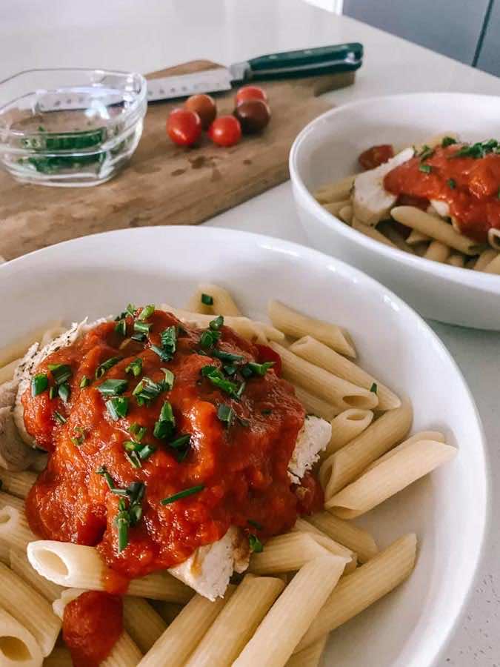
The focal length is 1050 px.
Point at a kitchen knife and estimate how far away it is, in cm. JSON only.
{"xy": [260, 70], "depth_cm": 83.4}
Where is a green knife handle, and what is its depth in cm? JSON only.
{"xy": [307, 61], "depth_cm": 83.7}
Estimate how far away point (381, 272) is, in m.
0.54
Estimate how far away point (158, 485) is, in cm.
40.6
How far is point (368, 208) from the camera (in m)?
0.62
